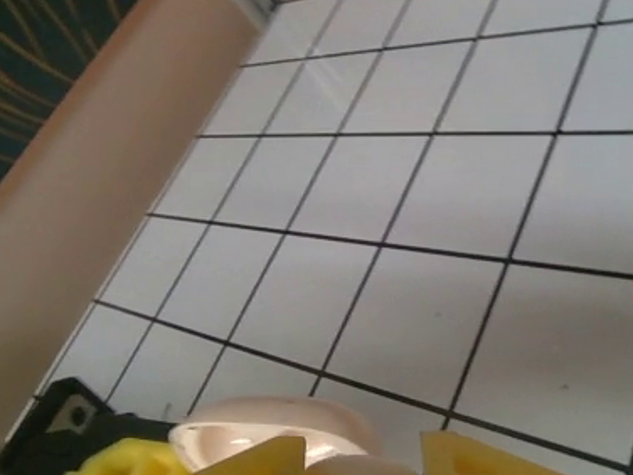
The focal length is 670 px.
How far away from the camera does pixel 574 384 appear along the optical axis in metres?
0.338

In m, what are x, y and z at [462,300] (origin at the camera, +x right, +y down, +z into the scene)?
(0.090, 0.039, 0.408)

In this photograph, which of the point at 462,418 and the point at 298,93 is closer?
the point at 462,418

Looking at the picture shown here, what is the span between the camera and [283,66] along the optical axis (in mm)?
698

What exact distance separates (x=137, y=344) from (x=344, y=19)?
0.379 m

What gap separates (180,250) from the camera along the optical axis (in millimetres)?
615

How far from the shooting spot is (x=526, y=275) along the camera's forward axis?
39.1 cm

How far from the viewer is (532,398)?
0.348 metres

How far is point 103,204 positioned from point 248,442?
622 mm

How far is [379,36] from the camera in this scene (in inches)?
24.61

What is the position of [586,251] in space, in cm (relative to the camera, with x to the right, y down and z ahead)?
(15.6, 0.8, 37.6)

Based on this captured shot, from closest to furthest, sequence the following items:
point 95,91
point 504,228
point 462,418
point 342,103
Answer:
1. point 462,418
2. point 504,228
3. point 342,103
4. point 95,91

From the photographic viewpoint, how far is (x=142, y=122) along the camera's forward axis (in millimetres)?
753

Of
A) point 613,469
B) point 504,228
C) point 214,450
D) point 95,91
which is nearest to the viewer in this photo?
point 214,450

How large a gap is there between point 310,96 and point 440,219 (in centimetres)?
23.7

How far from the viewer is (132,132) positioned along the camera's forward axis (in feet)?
2.448

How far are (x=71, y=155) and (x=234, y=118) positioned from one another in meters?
0.175

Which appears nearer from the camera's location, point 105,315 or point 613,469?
point 613,469

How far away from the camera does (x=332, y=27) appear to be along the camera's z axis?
686 mm

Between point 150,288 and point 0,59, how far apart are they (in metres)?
0.269

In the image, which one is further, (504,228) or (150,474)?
(504,228)

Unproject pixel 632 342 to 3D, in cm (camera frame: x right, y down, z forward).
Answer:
(16.2, 5.4, 33.3)

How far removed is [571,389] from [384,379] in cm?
11.5
